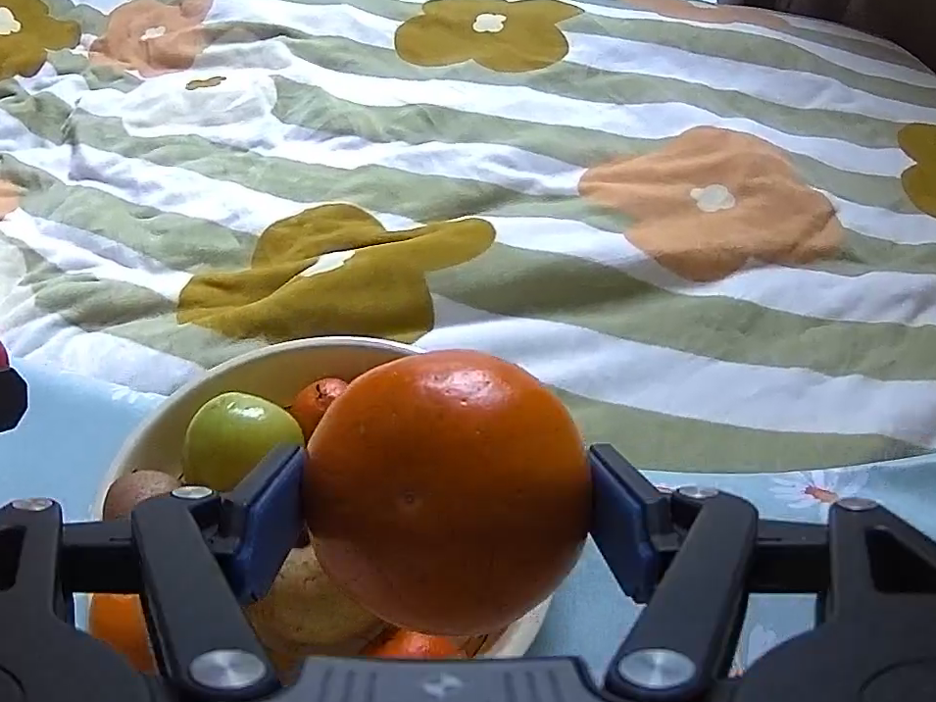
check: width of the large orange at x=448, y=488 < 0.03 m?
Answer: nope
How far does the large orange at x=448, y=488 lie from the point of view of this shot (meters)?
Answer: It's about 0.114 m away.
Estimate the camera's range to the bowl. Give it in meters.
Answer: Estimated at 0.342 m.
Report the point-to-point distance between the large orange at x=448, y=488 and the bowl at x=273, y=374. Give it in meters.
Answer: About 0.242 m.
